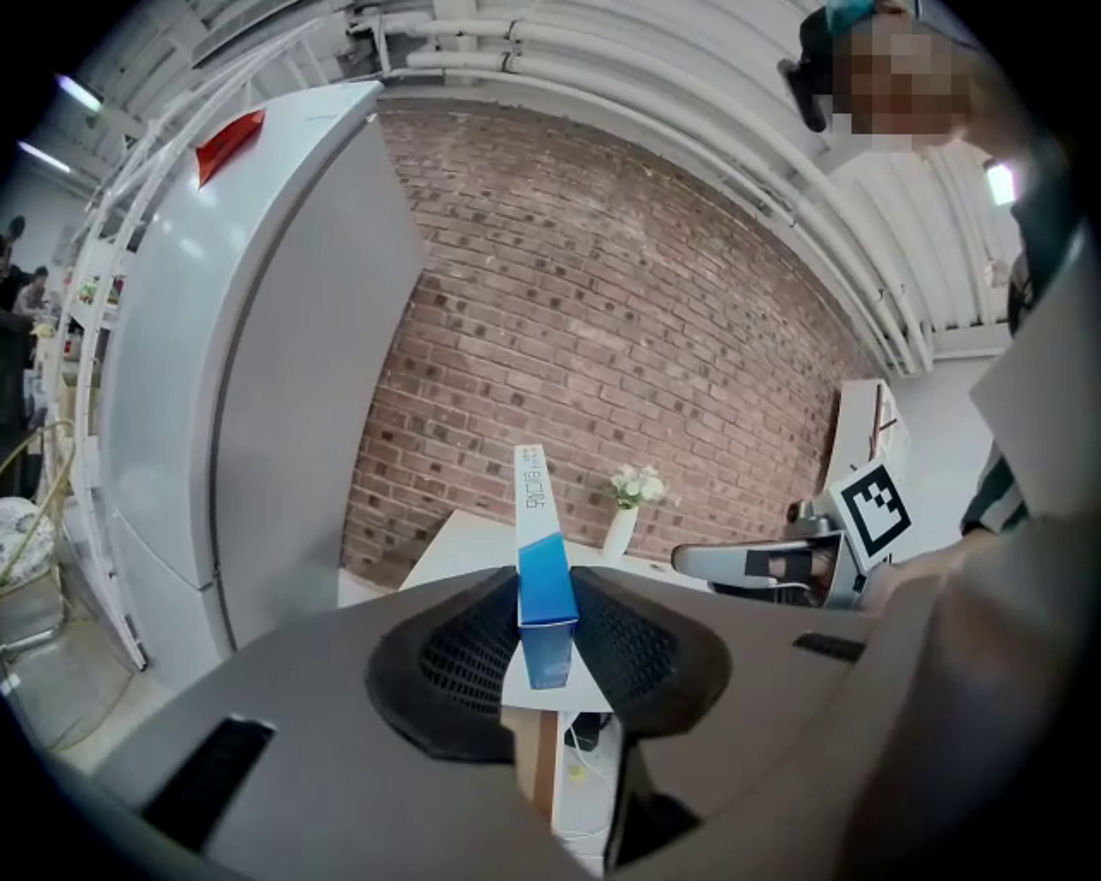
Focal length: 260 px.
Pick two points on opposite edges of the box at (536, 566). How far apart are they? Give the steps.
Physical span ≈ 2.3 cm
Edge pixels: (516, 567), (568, 566)
Span in the image = √((568 − 516)² + (567 − 566)²) = 52 px
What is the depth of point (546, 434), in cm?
85.3
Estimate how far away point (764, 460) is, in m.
1.012
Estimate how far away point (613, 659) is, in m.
0.074
